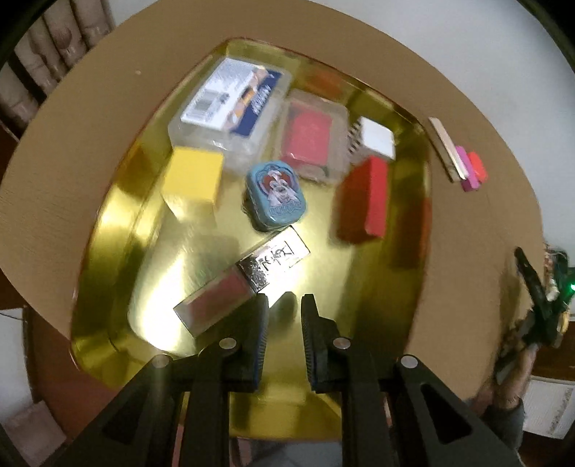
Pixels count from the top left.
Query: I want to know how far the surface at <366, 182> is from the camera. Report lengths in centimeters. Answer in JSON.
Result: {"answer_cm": 15.1}
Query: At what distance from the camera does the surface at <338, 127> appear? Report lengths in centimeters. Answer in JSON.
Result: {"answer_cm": 15.5}
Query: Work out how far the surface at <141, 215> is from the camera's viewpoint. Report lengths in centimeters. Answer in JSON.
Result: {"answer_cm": 12.6}
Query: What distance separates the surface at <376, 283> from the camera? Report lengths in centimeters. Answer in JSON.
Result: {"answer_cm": 15.4}
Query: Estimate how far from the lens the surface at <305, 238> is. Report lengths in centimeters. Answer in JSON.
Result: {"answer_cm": 16.1}
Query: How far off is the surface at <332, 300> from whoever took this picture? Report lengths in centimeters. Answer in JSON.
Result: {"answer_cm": 16.0}
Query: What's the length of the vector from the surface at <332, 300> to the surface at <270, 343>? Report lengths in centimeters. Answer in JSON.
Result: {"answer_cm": 5.5}
